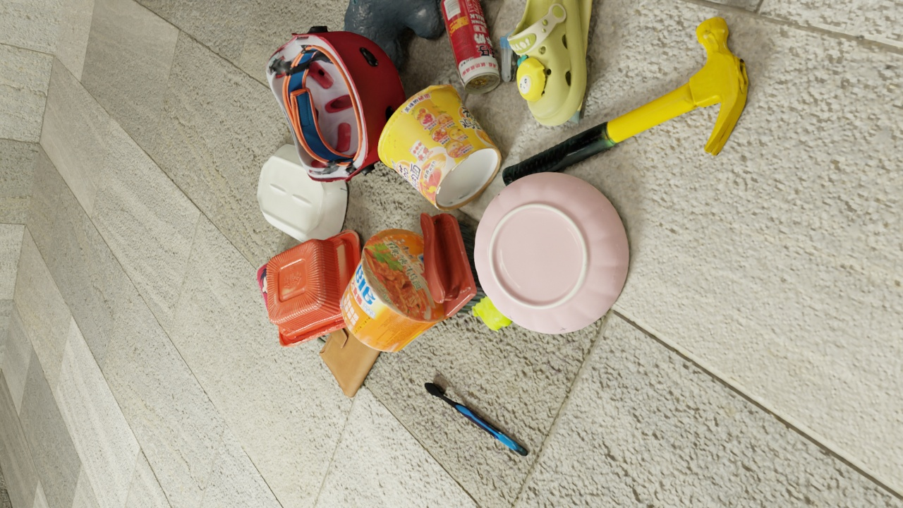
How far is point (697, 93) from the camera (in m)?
0.710
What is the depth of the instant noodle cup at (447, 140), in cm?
84.3
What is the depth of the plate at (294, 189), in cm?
116.2
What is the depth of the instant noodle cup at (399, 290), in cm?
89.2
